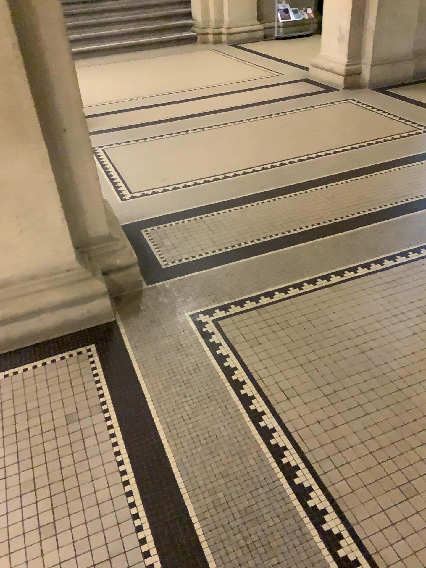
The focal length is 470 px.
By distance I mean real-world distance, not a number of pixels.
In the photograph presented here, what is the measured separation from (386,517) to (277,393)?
0.55 meters

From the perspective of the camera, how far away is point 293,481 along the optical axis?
1.49m

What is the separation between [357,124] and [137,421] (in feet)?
11.9

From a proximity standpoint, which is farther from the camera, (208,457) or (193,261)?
(193,261)

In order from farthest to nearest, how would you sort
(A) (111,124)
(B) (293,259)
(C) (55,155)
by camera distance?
(A) (111,124) > (B) (293,259) > (C) (55,155)

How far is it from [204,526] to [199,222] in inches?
75.6

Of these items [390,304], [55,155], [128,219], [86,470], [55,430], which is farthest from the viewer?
[128,219]

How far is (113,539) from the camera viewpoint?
1.38 meters

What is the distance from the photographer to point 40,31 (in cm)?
176

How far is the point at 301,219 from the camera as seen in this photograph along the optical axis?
115 inches

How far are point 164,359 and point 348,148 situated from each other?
8.76ft

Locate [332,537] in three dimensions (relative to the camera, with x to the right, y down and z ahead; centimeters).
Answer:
(34, 74, 134)

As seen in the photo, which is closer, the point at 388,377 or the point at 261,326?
the point at 388,377

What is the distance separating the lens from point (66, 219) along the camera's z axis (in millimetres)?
2100

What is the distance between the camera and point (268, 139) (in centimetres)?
413

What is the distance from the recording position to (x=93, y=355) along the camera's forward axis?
203 cm

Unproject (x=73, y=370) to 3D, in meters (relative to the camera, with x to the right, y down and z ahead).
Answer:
(-0.57, 0.38, 1.96)

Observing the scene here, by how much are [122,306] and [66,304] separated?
289 millimetres

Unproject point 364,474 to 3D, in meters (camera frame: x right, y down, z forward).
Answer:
(0.48, 0.62, 1.49)

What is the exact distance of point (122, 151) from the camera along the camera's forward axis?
13.5 ft

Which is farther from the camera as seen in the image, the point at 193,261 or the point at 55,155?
the point at 193,261

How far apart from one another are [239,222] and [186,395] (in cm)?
142

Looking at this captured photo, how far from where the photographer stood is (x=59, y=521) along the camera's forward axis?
1.44 metres
